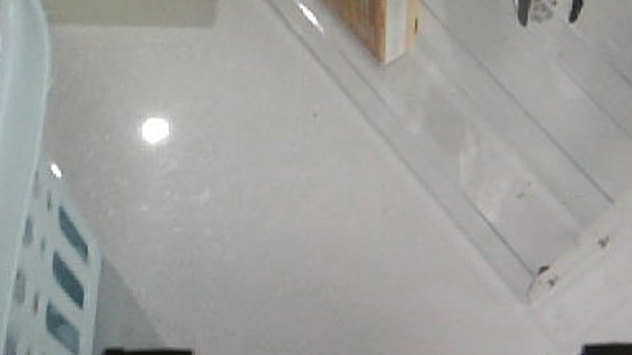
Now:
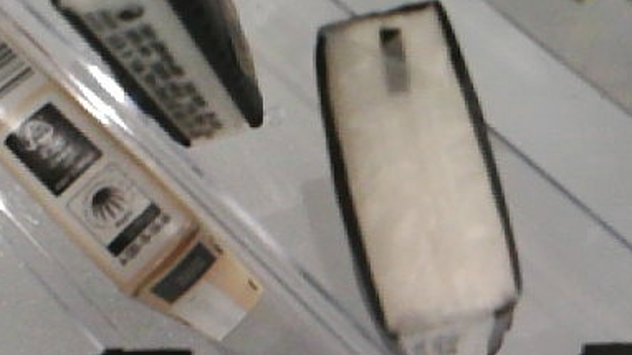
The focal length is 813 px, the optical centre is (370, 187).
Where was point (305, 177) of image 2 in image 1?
out of view
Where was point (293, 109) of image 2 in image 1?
out of view
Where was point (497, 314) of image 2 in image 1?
out of view
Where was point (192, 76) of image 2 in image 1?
out of view
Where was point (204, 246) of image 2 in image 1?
out of view
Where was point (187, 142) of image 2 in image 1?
out of view
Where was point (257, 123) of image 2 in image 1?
out of view
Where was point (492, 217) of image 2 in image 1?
out of view
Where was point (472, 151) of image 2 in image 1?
out of view
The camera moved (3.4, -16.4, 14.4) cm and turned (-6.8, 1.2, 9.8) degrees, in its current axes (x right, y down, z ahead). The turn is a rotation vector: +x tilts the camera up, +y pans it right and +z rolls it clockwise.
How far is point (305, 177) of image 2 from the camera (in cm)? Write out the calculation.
Match in image 1: out of view, so can't triangulate
Estimated depth ≈ 29.0 cm
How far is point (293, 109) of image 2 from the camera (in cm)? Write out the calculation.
Match in image 1: out of view, so can't triangulate
Estimated depth ≈ 29.9 cm
